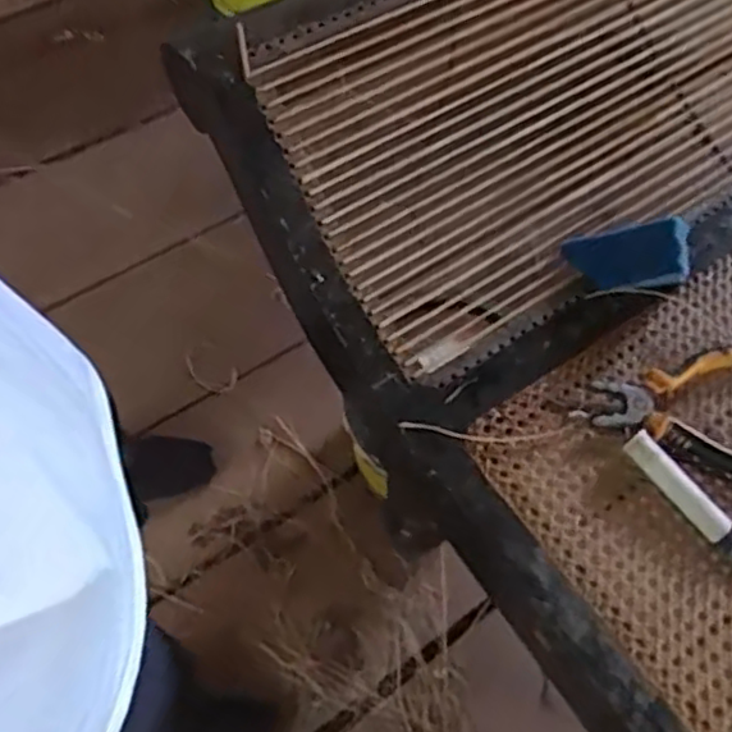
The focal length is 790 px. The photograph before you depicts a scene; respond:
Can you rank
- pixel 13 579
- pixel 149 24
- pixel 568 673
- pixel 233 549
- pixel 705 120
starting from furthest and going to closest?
pixel 149 24 → pixel 233 549 → pixel 705 120 → pixel 568 673 → pixel 13 579

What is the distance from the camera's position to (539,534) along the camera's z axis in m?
0.597

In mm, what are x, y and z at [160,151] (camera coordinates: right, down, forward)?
(-410, -434, 1580)

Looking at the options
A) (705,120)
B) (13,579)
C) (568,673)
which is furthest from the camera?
(705,120)

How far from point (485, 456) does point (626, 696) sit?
0.191 meters

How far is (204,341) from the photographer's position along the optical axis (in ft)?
4.761

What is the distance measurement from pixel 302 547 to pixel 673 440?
80.9cm

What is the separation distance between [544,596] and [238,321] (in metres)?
0.985

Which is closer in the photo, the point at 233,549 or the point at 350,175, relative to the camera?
the point at 350,175

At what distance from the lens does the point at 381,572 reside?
1.292 m

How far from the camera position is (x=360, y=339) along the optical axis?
2.142 ft

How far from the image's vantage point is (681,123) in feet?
2.435

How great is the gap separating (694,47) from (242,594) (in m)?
1.009

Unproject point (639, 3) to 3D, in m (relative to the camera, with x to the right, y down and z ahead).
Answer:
(0.264, -0.350, 0.721)

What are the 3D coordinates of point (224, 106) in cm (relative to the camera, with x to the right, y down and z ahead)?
(-11.2, -20.8, 62.3)

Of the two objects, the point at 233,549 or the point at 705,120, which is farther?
the point at 233,549

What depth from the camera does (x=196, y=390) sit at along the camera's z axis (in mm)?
1428

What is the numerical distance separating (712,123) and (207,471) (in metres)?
0.974

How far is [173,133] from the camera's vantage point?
1.582m

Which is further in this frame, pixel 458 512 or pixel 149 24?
pixel 149 24

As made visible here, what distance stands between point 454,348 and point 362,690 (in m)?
0.770

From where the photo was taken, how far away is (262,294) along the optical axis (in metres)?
1.473

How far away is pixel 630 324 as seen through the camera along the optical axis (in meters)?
0.673
